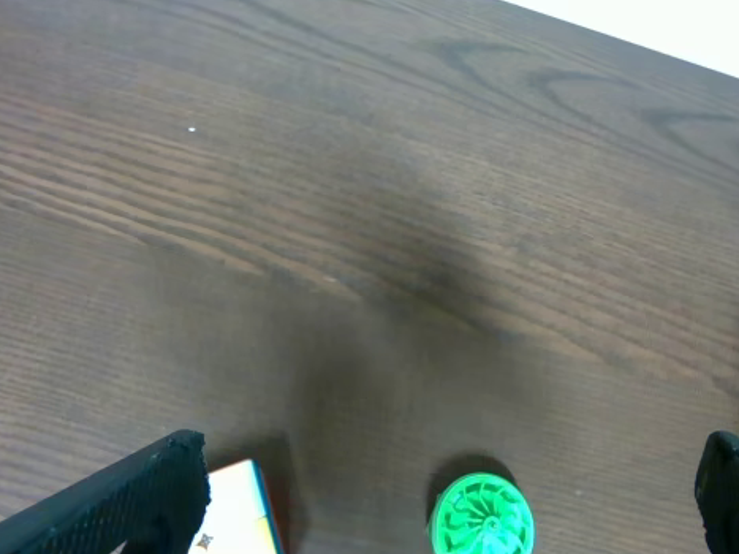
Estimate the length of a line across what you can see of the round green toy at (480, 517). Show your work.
Physical size ≈ 5.0 cm
Opposite edges: (432, 517), (530, 517)
Size in pixels = 530 − 432 = 98 px
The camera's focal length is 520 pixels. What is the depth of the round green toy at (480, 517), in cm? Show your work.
Distance = focal length × physical size / size in pixels = 520 × 5.0 / 98 = 26.5 cm
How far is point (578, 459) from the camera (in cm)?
30.5
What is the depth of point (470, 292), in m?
0.34
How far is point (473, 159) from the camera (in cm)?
39.6
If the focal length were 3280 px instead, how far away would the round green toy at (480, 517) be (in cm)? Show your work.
Distance = focal length × physical size / size in pixels = 3280 × 5.0 / 98 = 167.3 cm
